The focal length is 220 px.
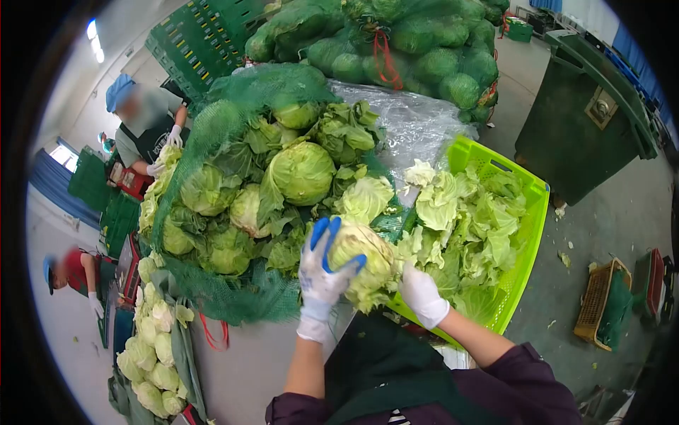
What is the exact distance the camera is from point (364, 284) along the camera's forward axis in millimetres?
377

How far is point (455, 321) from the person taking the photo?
33.9cm

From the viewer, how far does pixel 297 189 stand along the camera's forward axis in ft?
1.543

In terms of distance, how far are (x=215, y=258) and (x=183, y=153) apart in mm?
277

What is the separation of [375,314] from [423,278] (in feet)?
0.793

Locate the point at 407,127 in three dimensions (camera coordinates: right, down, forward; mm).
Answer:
(142, -283, 583)

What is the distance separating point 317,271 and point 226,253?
0.295 meters

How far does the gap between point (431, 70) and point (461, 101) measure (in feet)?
0.492

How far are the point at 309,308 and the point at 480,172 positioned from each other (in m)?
0.731

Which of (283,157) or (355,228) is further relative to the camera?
(283,157)

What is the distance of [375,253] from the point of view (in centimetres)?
37.3

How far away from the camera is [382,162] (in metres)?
0.584

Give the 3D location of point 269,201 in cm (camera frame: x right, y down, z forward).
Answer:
(-21.2, -5.3, 48.7)

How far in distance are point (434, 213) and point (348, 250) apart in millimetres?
308

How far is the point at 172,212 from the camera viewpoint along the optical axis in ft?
1.290

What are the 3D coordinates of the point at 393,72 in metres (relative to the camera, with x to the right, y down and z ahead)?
(0.115, -0.501, 0.585)

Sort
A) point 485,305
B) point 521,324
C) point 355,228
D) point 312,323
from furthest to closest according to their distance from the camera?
1. point 521,324
2. point 485,305
3. point 355,228
4. point 312,323

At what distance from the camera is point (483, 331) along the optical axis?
12.50 inches

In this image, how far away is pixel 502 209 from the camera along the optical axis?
59.9 cm

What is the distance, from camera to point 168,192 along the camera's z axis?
14.85 inches

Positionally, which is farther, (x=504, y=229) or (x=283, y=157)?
(x=504, y=229)

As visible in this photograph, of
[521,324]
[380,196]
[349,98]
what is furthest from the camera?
[521,324]

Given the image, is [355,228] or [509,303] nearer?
[355,228]
